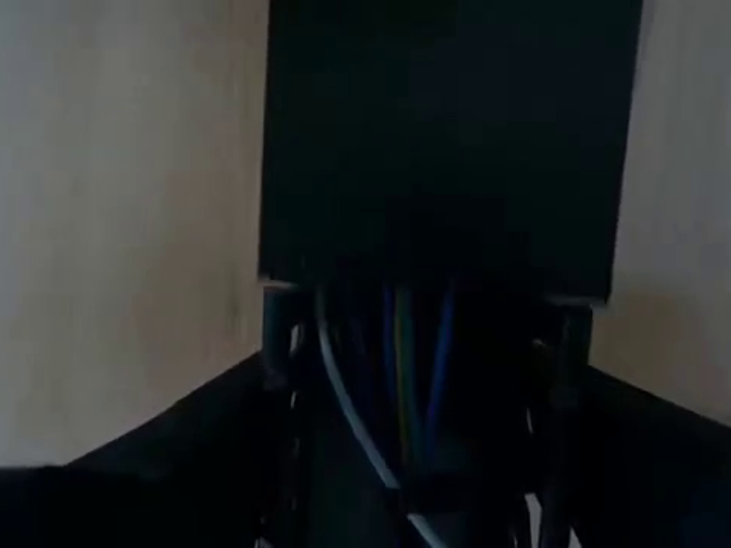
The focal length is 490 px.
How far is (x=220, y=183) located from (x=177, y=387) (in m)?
0.053

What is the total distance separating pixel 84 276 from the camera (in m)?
0.125

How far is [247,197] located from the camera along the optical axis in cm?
11.9

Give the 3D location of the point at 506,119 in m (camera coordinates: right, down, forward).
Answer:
(0.021, -0.023, 0.075)

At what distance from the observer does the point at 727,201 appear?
0.109 metres

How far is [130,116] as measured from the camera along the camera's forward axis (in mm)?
120

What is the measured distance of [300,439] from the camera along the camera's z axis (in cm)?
8.7

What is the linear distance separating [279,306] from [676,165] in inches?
3.66

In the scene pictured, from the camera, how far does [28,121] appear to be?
0.123 meters

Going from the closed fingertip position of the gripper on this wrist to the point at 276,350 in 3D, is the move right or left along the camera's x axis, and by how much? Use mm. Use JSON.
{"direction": "left", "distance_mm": 25}

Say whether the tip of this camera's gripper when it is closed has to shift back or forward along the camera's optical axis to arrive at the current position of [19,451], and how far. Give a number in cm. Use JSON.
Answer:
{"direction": "forward", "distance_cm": 2.3}

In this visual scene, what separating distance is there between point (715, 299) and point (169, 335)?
0.130m

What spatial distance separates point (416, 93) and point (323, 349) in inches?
1.76

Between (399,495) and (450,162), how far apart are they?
58 mm

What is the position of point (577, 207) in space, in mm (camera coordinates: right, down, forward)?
(32, -10, 75)

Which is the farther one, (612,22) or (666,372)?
(666,372)

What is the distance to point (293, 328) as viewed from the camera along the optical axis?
86 millimetres

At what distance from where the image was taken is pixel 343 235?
0.254 ft

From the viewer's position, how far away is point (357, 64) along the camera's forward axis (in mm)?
75

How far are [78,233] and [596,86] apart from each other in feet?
0.395

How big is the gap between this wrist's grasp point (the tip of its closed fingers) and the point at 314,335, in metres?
0.030

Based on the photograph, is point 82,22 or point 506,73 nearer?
point 506,73

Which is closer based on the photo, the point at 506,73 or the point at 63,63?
the point at 506,73

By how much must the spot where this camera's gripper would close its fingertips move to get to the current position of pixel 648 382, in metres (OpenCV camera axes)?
(0.056, 0.005, 0.005)

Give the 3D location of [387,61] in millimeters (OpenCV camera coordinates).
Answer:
(3, -32, 75)
